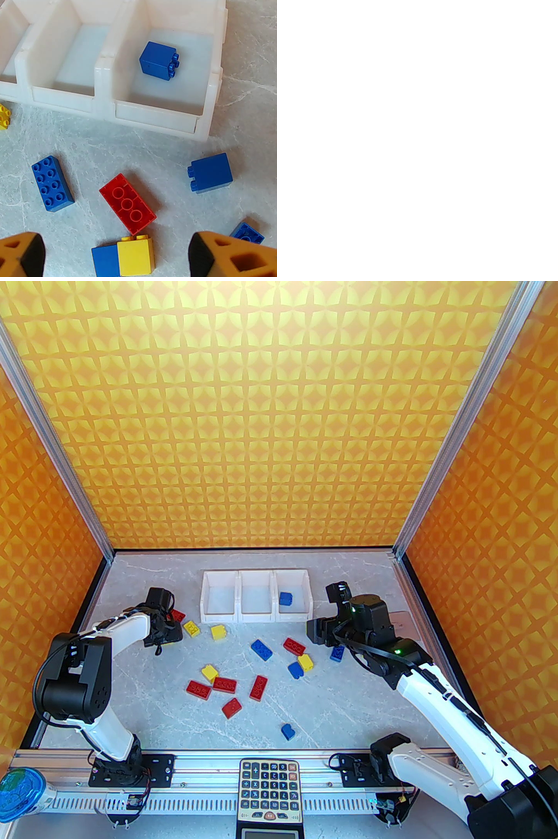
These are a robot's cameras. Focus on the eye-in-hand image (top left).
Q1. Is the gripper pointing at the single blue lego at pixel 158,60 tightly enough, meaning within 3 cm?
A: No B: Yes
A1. A

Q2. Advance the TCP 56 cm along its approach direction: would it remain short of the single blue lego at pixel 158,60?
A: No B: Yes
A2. A

